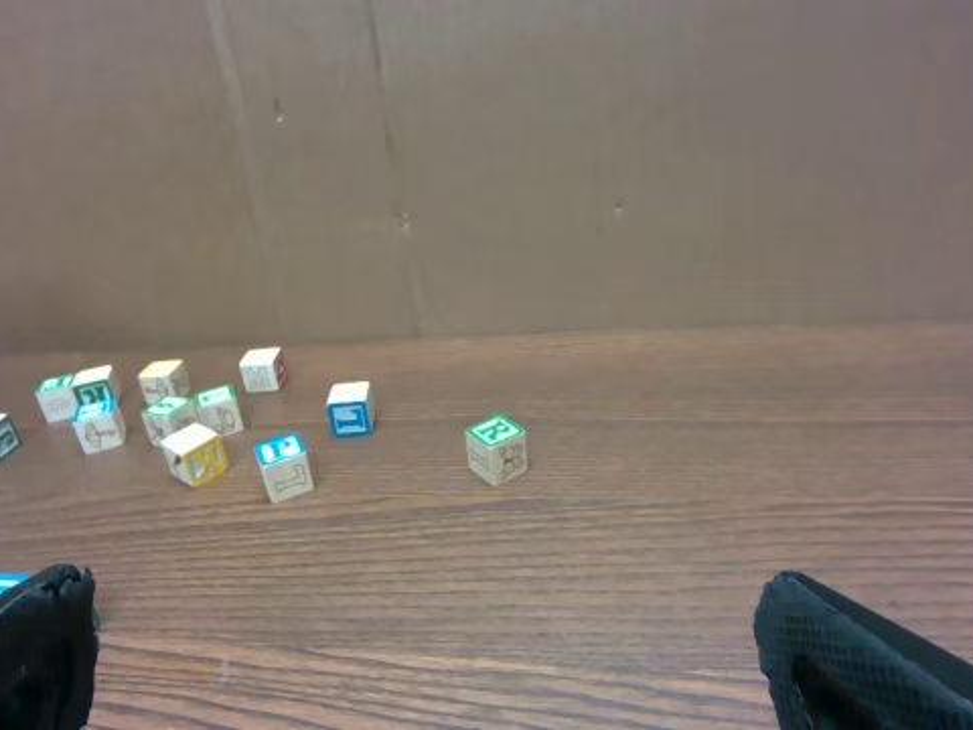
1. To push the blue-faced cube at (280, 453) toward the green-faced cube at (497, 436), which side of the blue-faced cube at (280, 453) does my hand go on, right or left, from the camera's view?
left
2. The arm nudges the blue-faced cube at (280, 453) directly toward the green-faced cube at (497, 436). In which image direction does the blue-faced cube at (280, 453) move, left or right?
right
